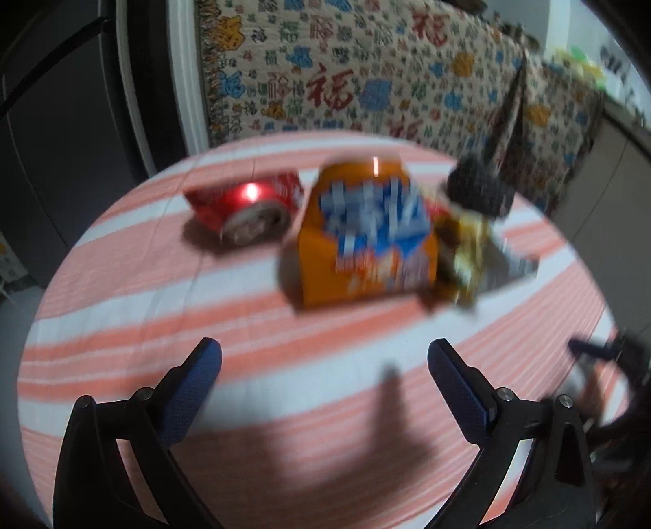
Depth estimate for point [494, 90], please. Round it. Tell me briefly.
Depth: 45 centimeters.

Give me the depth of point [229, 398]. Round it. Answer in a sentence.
It's 10 centimeters away.

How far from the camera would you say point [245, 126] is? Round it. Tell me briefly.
Roughly 46 centimeters.

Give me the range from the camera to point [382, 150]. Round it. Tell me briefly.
29 centimeters, roughly.

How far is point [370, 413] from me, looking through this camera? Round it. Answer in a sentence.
The camera is 11 centimeters from point [370, 413].

